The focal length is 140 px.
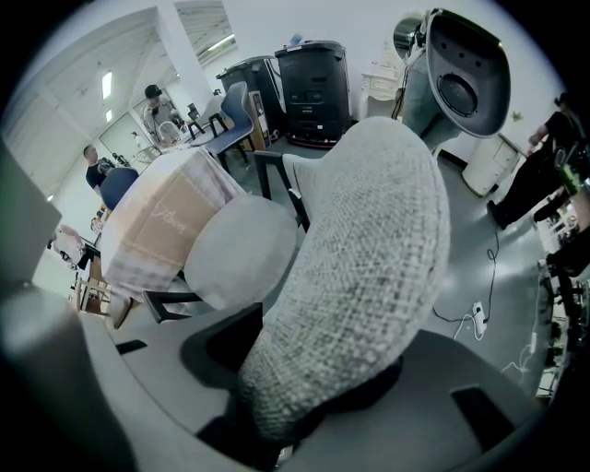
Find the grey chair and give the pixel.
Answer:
(369, 248)

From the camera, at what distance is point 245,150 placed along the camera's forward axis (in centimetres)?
154.4

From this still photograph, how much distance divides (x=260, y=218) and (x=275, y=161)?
0.659 ft

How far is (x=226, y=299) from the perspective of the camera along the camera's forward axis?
346 mm

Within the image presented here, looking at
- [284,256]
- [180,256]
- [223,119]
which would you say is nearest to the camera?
[284,256]

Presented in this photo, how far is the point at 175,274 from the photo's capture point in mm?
519

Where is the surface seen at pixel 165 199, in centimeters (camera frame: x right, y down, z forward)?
(-45.8, -14.7, 39.3)

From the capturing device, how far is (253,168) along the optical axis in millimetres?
1360

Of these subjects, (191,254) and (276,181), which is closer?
(191,254)

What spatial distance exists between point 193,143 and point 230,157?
0.53 meters

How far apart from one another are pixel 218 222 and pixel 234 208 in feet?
0.26

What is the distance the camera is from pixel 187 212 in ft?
1.64

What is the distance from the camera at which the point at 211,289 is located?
14.28 inches

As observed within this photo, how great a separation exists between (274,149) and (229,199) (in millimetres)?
1177

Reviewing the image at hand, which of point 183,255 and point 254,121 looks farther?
point 254,121

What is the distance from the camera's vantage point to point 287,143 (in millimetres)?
1495

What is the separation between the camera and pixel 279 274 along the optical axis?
0.36 meters

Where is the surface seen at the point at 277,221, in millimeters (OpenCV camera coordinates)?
(-46, -61, 457)
